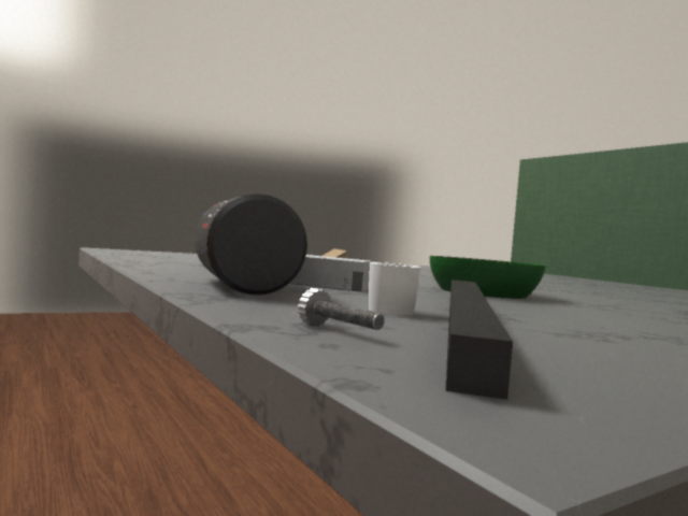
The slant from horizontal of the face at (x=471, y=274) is 70 deg.
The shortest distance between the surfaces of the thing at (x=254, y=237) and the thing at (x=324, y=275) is 1.2 cm.
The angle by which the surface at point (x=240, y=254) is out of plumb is 0 deg.
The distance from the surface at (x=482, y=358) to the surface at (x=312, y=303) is 11.7 cm.
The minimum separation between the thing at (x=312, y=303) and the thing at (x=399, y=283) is 6.6 cm.
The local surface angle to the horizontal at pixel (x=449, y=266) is 79 deg.
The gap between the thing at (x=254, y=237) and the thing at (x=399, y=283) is 5.8 cm.
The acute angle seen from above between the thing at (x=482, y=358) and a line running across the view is 78 deg.
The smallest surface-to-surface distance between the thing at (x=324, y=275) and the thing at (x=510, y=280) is 8.8 cm.
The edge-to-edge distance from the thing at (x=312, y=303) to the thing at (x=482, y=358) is 3.0 cm.
